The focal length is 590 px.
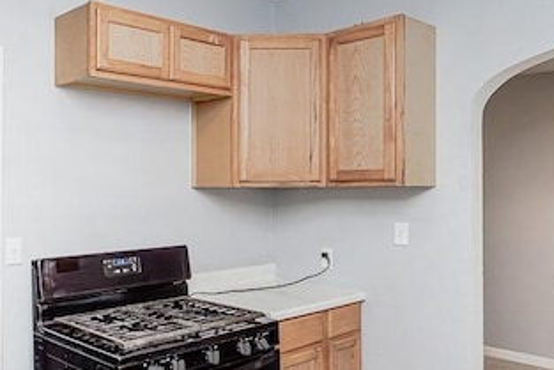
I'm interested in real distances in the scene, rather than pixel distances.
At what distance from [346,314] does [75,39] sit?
1.91 m

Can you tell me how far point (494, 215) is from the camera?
548 cm

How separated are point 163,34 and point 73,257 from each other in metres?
1.08

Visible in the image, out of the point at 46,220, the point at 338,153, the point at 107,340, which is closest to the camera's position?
the point at 107,340

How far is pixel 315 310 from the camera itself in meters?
2.98

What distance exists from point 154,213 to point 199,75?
0.74 meters

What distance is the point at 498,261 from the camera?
5.45m

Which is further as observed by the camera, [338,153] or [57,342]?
[338,153]

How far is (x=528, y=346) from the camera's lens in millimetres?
5247

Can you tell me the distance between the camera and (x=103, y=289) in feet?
8.68

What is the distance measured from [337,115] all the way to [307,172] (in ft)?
1.04

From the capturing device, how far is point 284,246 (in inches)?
146

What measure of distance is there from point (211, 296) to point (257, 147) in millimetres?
824

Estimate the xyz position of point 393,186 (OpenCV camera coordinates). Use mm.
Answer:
(563, 16, 3054)

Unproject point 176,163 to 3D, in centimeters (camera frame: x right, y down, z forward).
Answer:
(-55, -11, 316)

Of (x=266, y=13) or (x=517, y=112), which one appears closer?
(x=266, y=13)

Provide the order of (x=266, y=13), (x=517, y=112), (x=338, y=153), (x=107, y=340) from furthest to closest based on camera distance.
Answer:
(x=517, y=112) > (x=266, y=13) > (x=338, y=153) > (x=107, y=340)

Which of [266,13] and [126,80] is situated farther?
[266,13]

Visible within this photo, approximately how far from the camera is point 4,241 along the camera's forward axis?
7.85ft

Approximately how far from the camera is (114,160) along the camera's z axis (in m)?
2.86

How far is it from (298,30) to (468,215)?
1.49 m

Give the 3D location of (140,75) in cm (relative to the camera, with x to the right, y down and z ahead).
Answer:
(-60, -48, 260)

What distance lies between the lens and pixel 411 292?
3137 mm
